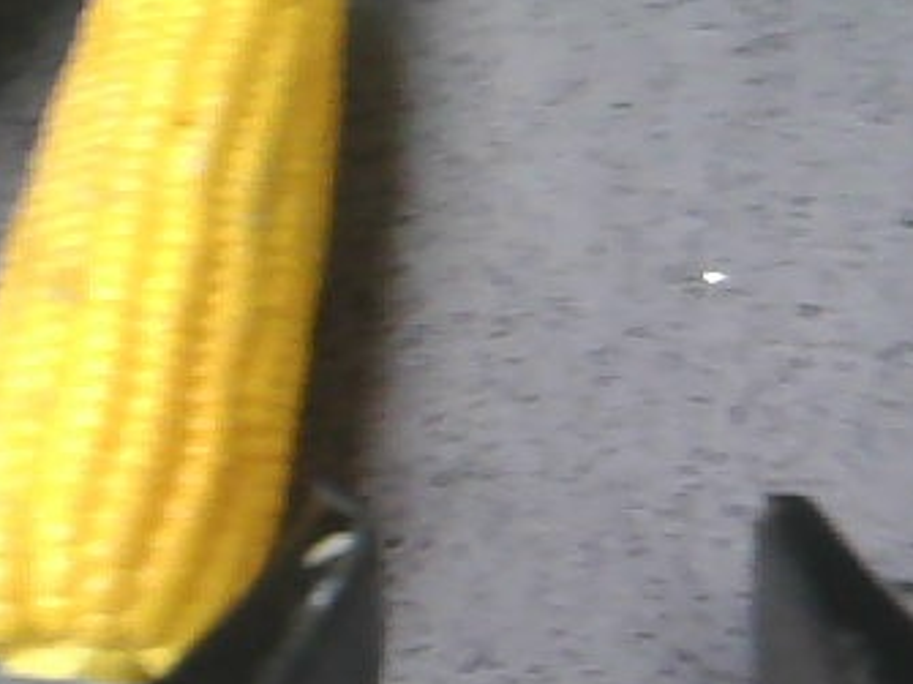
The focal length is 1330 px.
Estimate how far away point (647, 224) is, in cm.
25.6
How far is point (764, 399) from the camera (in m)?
0.236
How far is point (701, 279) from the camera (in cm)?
24.9
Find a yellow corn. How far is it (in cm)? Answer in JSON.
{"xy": [110, 486], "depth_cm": 18.9}
